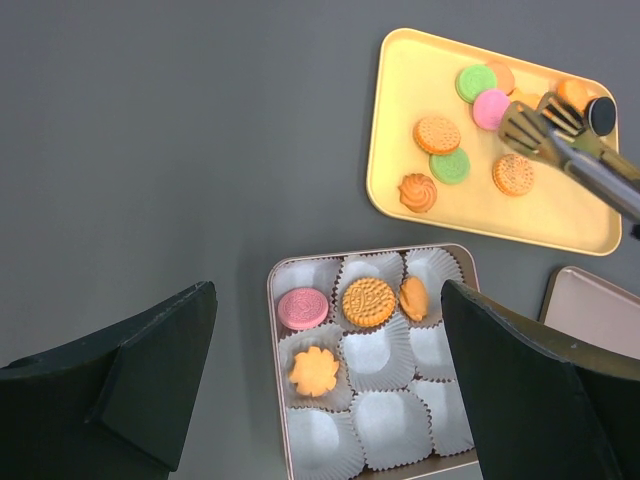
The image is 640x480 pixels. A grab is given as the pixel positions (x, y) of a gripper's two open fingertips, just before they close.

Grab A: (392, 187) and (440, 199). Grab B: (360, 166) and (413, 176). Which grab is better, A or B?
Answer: A

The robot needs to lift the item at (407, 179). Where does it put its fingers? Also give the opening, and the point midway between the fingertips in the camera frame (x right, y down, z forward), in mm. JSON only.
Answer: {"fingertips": [[389, 192], [443, 195]], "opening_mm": 60, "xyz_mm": [95, -48, 406]}

